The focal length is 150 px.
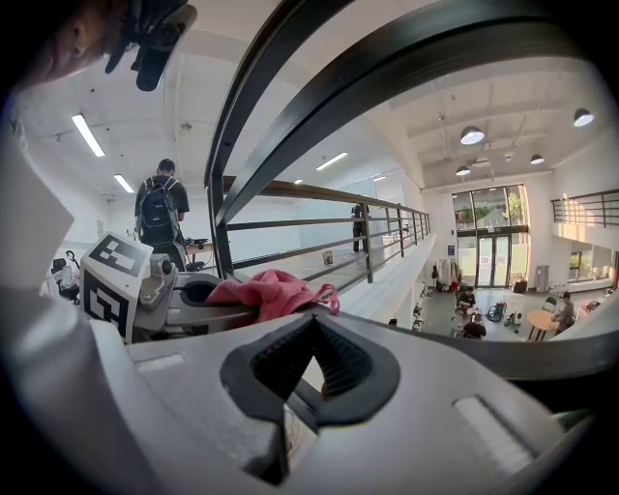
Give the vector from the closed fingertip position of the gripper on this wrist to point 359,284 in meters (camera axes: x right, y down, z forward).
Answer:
(0.458, 0.350, 1.296)

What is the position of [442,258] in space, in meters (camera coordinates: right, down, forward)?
(5.419, 0.600, 5.015)

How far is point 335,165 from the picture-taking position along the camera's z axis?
14.255 feet

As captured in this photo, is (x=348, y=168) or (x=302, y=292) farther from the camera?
(x=348, y=168)

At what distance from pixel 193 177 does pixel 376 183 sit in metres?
5.989

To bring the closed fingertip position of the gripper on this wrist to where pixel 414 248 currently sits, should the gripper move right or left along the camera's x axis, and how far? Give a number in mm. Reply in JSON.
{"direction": "right", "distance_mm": 2182}

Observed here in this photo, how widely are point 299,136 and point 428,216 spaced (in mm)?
7193

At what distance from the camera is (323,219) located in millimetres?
1009

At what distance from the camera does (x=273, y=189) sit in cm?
72.8

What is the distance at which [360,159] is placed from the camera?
13.012 feet

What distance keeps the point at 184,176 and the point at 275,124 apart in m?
5.828

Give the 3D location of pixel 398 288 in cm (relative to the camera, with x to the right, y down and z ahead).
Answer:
(83.8, 43.8, 130.2)

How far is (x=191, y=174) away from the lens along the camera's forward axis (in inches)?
141.28

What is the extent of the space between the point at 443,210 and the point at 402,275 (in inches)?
222.70

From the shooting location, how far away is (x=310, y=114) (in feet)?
0.274

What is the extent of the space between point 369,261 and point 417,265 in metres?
1.291

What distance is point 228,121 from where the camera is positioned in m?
0.217

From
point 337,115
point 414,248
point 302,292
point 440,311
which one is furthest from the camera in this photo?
point 440,311

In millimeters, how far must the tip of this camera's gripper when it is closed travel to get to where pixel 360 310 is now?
1034

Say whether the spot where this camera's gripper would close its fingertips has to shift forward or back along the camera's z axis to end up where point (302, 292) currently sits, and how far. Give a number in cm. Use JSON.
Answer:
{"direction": "forward", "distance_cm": 4.4}

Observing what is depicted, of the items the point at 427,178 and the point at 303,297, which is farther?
the point at 427,178

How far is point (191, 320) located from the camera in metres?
0.110

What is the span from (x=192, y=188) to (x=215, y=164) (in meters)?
6.103

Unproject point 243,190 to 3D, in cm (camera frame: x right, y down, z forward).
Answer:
(-10.7, -8.0, 20.0)

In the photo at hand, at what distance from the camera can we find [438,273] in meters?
5.039

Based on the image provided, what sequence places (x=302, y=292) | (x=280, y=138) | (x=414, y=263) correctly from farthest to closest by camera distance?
(x=414, y=263)
(x=302, y=292)
(x=280, y=138)

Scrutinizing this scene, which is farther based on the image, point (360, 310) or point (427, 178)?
point (427, 178)
